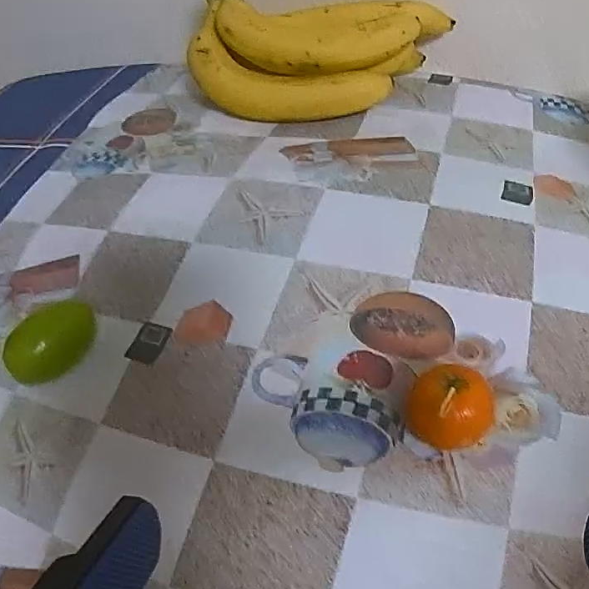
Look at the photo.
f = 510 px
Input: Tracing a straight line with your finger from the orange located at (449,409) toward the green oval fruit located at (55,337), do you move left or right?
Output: left
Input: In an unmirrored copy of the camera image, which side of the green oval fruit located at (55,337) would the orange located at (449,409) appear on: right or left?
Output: right
